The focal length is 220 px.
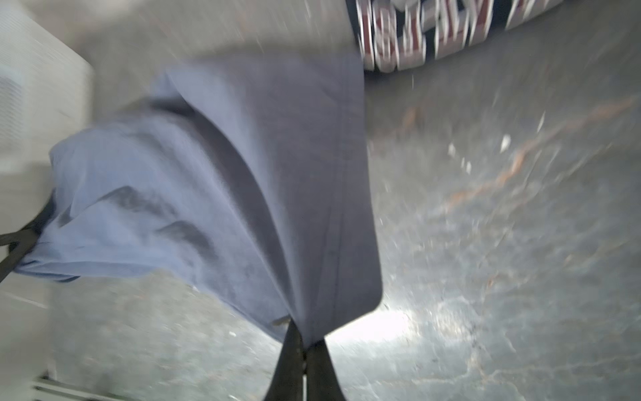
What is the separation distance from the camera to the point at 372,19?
23.8 centimetres

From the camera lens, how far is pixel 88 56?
1.544 ft

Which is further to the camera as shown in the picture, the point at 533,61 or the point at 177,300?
the point at 177,300

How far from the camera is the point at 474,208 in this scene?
9.49 inches

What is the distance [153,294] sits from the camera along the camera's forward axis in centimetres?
40.3

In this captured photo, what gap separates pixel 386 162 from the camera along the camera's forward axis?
271 mm

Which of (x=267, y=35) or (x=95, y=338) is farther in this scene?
(x=95, y=338)

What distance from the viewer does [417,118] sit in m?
0.26

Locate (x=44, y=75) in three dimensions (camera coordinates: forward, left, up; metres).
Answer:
(0.393, 0.462, 0.206)

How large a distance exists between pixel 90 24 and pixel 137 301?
54.0cm

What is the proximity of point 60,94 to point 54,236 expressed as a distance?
29.3 centimetres

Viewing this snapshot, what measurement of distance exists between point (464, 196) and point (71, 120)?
68.0cm

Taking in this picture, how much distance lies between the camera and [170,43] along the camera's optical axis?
392 millimetres

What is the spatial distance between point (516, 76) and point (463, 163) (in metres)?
0.09

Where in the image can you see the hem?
[341, 208]

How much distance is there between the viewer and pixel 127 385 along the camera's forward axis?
427 millimetres

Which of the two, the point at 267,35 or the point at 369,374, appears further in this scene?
the point at 267,35

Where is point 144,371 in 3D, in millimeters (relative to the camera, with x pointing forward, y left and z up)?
(411, 301, -294)
